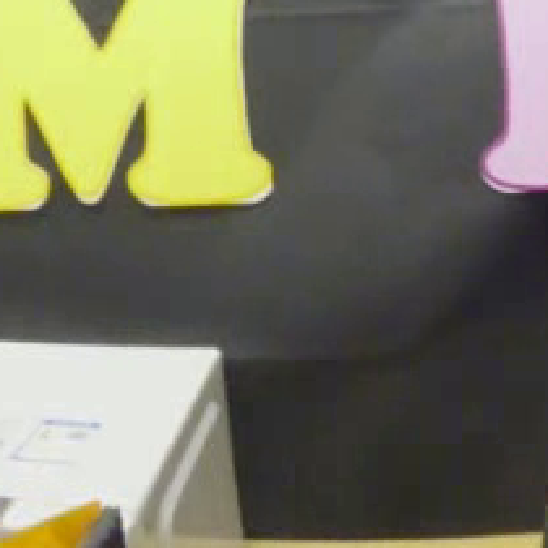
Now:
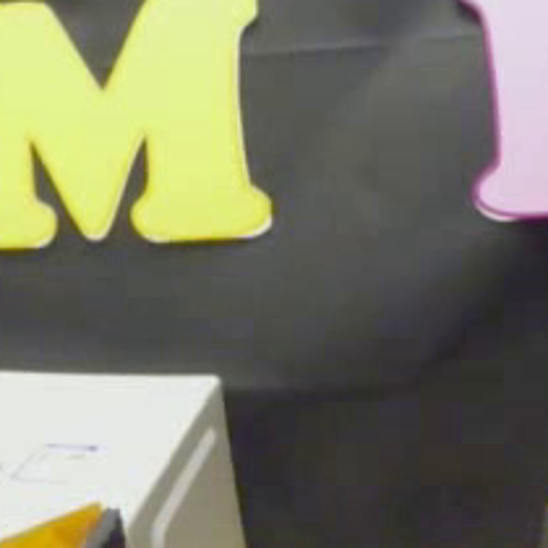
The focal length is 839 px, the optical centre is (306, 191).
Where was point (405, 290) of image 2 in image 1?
[407, 262]
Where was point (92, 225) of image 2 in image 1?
[87, 189]
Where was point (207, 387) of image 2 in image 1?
[207, 360]
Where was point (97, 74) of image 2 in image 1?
[95, 33]
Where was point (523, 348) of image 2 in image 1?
[523, 323]
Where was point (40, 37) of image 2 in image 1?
out of view
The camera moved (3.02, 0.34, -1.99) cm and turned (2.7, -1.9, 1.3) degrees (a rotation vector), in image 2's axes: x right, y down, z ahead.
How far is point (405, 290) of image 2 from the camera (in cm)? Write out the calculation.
In image 1: (407, 262)
Lens distortion: too large to triangulate
Depth ≈ 84.5 cm
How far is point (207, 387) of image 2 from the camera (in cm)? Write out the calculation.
In image 1: (207, 360)
Lens distortion: too large to triangulate
Depth ≈ 71.0 cm
